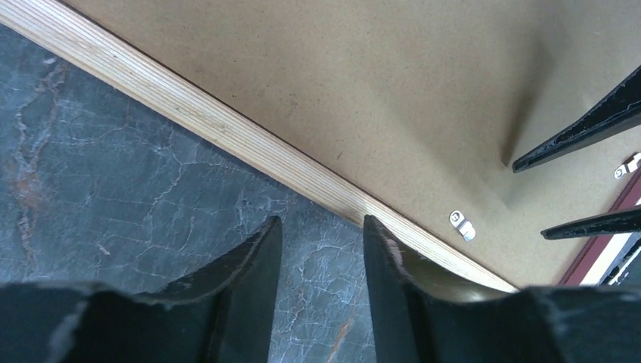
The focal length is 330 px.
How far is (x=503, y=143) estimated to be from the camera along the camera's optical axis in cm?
18.1

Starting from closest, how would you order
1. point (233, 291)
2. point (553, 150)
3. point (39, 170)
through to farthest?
point (233, 291), point (39, 170), point (553, 150)

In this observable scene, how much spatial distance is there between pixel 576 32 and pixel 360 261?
179mm

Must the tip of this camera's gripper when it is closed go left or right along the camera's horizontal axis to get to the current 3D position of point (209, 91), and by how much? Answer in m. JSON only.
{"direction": "left", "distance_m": 0.046}

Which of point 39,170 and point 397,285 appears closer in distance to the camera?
point 397,285

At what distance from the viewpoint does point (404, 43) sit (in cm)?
15.1

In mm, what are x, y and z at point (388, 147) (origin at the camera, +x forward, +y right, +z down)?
(161, 31, -17)

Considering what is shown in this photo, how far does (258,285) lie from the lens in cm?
8.7

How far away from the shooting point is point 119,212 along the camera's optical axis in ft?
0.467

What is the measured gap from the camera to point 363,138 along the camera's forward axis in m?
0.156

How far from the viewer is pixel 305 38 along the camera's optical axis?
0.462 feet

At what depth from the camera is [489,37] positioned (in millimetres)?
165

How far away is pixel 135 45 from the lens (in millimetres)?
125

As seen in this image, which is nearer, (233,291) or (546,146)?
(233,291)

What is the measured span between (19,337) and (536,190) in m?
0.228

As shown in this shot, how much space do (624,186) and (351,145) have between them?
201mm

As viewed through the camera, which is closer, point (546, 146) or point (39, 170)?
point (39, 170)

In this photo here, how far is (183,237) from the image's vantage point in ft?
0.502

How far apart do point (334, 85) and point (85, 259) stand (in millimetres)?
135

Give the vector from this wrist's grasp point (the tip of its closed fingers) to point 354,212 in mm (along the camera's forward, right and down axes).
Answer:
(4, 15, -4)

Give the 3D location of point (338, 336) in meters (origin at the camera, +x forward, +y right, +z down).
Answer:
(0.193, 0.007, 0.091)

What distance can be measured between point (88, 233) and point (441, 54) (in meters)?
0.181

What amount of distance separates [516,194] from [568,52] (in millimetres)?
85

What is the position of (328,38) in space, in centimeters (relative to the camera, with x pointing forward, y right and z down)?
(14.3, 0.1, -6.3)

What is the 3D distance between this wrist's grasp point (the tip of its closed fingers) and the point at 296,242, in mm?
28

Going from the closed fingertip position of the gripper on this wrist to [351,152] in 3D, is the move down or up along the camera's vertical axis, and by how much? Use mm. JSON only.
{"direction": "up", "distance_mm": 33}

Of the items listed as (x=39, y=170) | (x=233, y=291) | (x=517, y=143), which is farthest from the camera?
(x=517, y=143)
